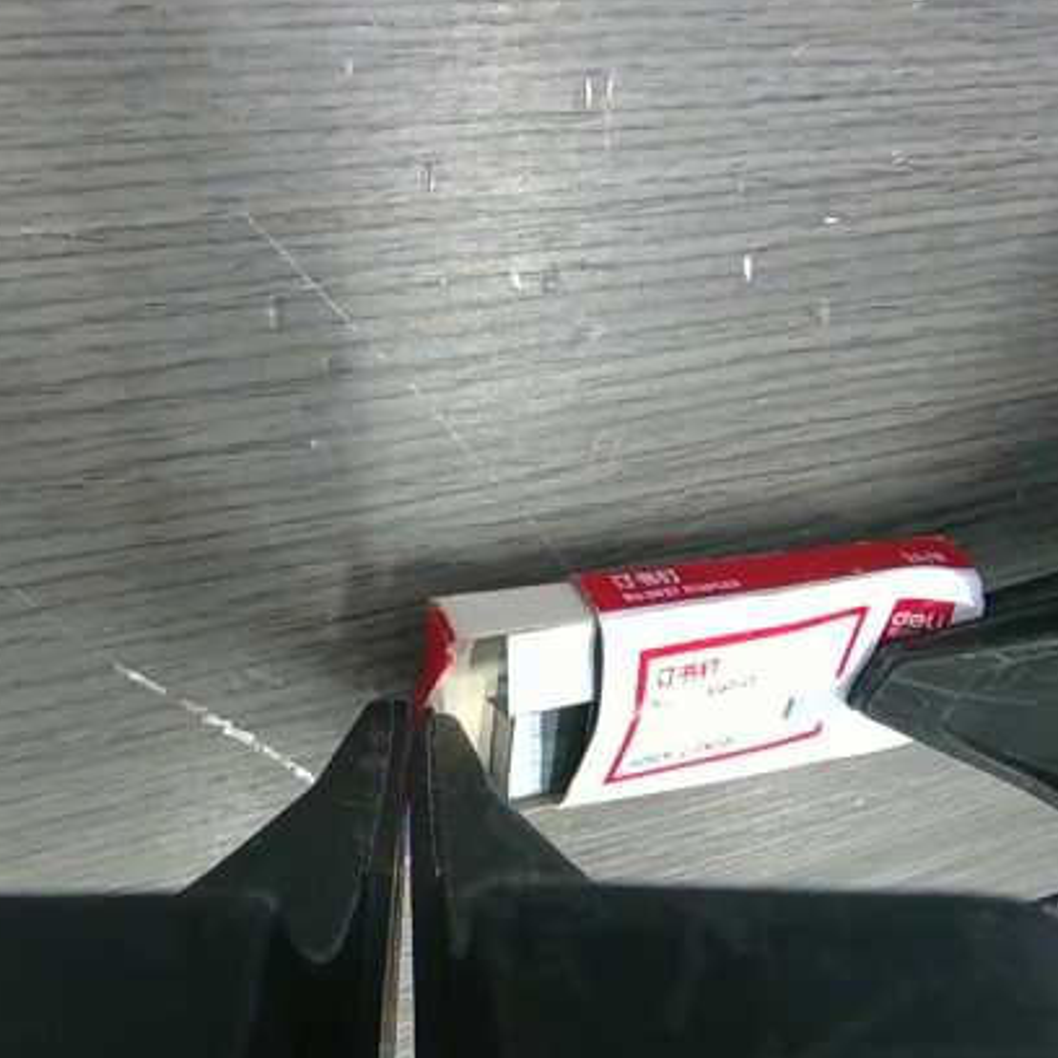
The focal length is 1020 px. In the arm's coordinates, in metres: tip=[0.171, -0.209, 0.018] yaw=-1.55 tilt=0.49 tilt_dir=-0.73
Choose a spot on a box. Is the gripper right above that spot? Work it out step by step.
Box: at (597, 685)
Going straight down, the gripper lands at: (382, 695)
Error right in the picture: about 0.027 m
Error up in the picture: about 0.007 m
Picture right, in the arm's axes = (cos(yaw), sin(yaw)) = (cos(-1.55), sin(-1.55)) = (0.021, -1.000)
Picture up, in the arm's axes = (-sin(yaw), cos(yaw)) = (1.000, 0.021)
Move = error right * picture right + error up * picture up = 0.027 * (0.021, -1.000) + 0.007 * (1.000, 0.021) = (0.008, -0.027) m
Target = tip + move = (0.171, -0.209) + (0.008, -0.027) = (0.179, -0.236) m
Length of the move = sqrt(0.008^2 + (-0.027)^2) = 0.028 m
Lined up (within 0.02 m)? 0.028 >= 0.02, so no
